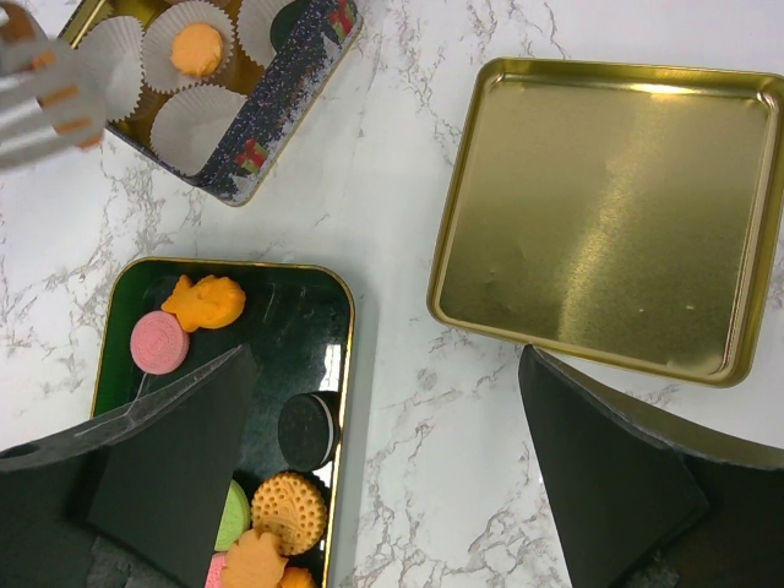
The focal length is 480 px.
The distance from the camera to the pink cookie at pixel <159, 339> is 0.334 metres.
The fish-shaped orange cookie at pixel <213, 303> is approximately 0.034 metres in width.
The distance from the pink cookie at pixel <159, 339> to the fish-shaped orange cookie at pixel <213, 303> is 0.056 metres.
